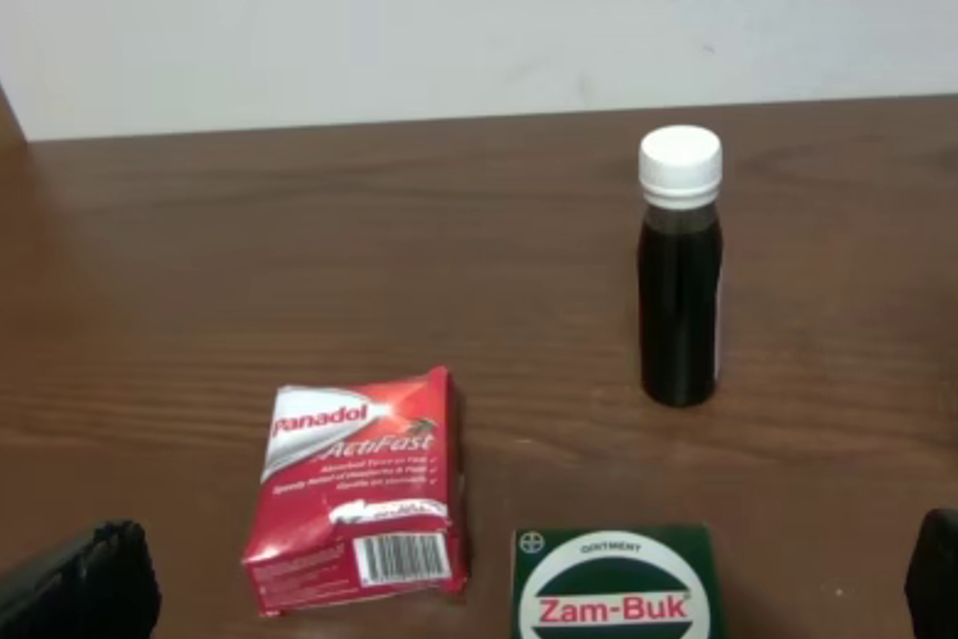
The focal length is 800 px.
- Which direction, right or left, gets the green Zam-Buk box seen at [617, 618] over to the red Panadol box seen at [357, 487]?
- Left.
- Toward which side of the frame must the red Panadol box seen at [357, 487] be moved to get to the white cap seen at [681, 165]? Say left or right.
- Right.
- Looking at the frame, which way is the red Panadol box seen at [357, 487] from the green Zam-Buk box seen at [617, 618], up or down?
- Up.
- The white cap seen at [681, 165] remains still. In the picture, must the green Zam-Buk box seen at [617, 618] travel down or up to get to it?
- Up.
